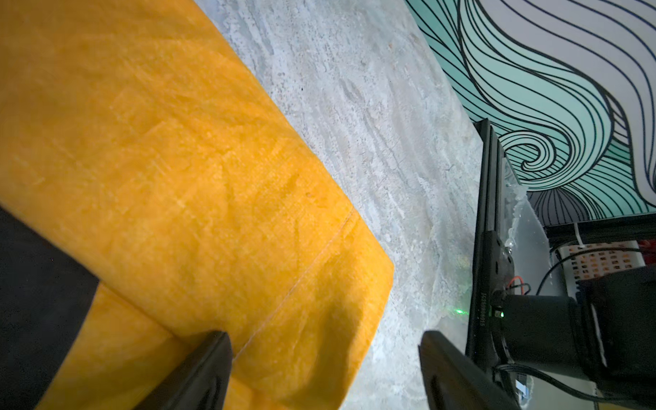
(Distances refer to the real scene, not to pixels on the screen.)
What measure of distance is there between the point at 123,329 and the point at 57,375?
0.017m

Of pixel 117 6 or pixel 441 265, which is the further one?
pixel 441 265

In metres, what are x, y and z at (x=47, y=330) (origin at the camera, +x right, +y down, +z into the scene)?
(-0.082, 0.034, 0.069)

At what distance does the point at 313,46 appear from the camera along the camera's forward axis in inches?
6.75

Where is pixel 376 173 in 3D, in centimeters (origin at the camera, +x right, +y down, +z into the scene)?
(3.9, -2.4, 19.1)

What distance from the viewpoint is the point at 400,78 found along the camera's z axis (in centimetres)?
24.4

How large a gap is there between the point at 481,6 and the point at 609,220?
438 mm

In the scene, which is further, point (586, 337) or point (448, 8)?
point (448, 8)

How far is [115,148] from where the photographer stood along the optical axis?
8.4cm

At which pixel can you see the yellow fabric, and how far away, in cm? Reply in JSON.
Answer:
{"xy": [171, 154], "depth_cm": 9.5}

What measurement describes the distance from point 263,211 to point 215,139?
1.45 inches

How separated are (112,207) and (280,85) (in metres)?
0.105

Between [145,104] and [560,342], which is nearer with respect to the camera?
[145,104]

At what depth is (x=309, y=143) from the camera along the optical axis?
0.153m

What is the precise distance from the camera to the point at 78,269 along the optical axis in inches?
2.99

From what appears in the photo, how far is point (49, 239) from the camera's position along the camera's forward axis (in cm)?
7.2

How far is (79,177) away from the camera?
0.077 m

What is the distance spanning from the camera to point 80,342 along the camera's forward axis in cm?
7.3
